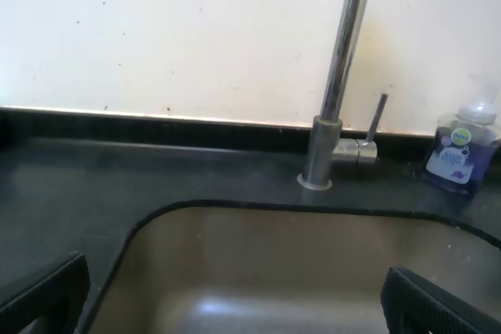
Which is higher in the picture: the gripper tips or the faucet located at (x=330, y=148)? the faucet located at (x=330, y=148)
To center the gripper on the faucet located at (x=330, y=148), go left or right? right
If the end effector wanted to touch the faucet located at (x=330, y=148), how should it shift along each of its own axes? right 113 mm; down 80 mm; forward 278 mm
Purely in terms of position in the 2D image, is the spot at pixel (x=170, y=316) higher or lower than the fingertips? lower
